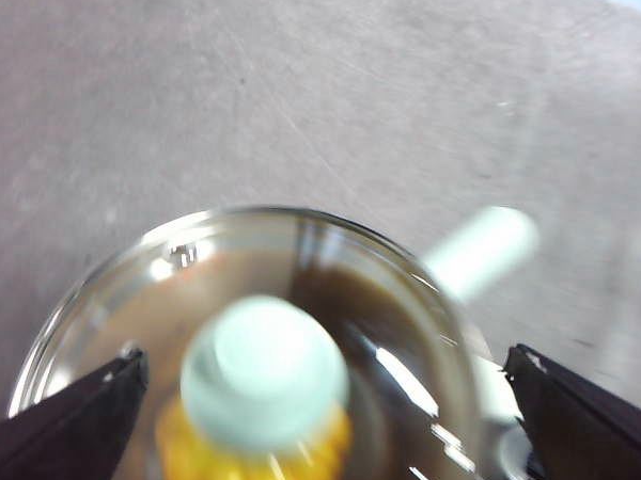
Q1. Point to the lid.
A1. column 385, row 352

